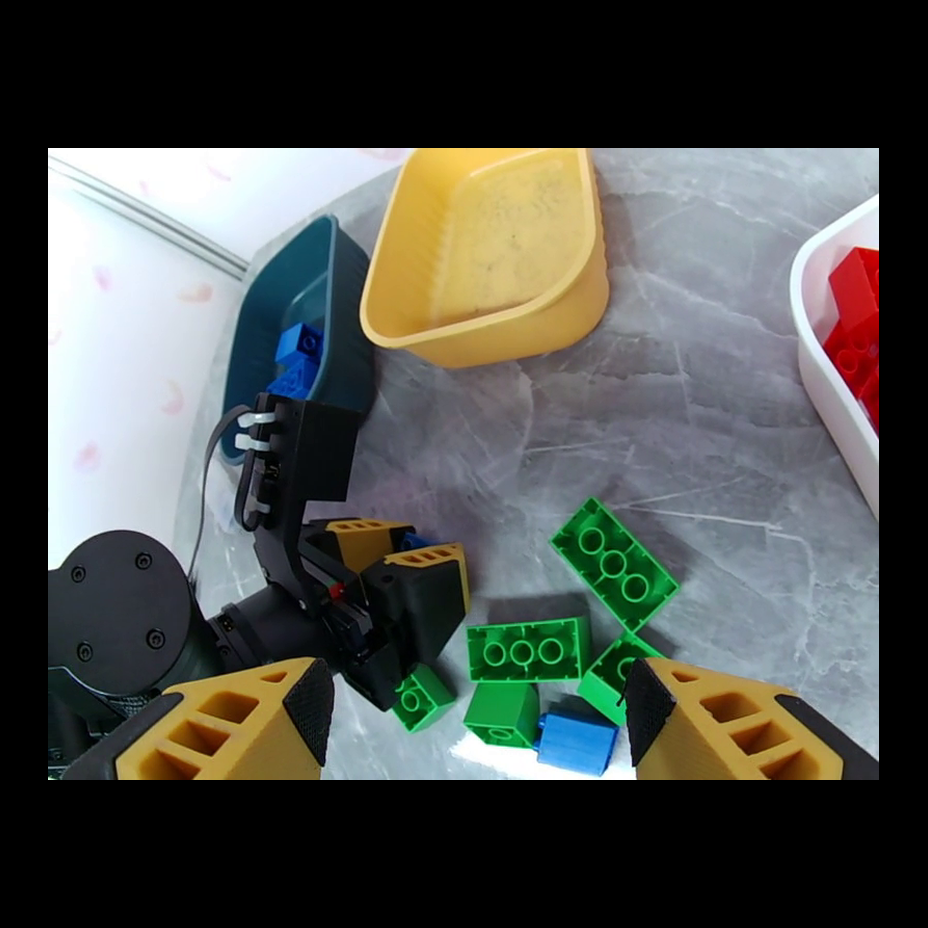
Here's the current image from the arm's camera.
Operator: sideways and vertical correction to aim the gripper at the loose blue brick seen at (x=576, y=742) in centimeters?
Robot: right: 4.9 cm, down: 12.4 cm
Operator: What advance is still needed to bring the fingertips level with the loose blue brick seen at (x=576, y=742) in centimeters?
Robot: roughly 4.2 cm
